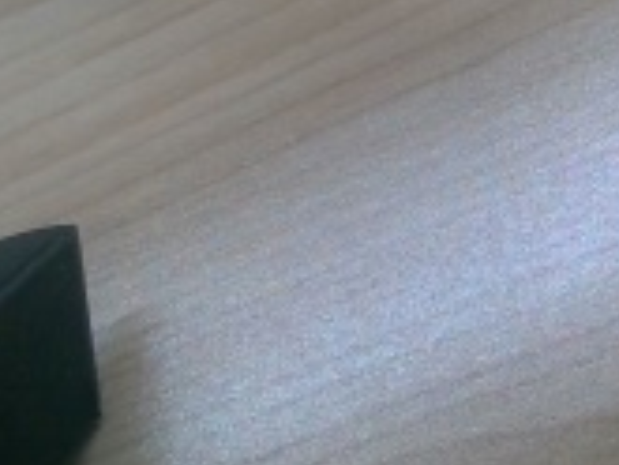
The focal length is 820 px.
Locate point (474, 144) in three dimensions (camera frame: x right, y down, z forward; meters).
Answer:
(0.027, -0.014, 0.130)

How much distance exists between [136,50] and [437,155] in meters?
0.06

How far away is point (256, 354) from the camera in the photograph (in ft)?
0.39

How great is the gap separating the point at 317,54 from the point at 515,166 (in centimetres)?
3.9

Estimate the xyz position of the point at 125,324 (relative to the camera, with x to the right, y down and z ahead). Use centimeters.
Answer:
(-2.6, 1.3, 12.4)

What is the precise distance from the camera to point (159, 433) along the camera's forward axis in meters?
0.12

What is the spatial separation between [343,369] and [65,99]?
0.218 feet

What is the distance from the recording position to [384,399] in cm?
11.4

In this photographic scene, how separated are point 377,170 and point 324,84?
19 mm

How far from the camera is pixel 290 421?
4.50 inches

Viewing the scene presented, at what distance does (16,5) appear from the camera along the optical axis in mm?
151

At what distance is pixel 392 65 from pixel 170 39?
3.9 cm

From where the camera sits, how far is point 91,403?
111 mm

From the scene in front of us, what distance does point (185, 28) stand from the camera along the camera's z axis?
14.5 centimetres

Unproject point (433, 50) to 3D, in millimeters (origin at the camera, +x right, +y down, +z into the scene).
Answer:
(21, -31, 138)

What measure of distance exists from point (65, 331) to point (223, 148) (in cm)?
4.9

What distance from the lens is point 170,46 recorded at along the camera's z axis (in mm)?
144

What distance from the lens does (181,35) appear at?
0.14 meters
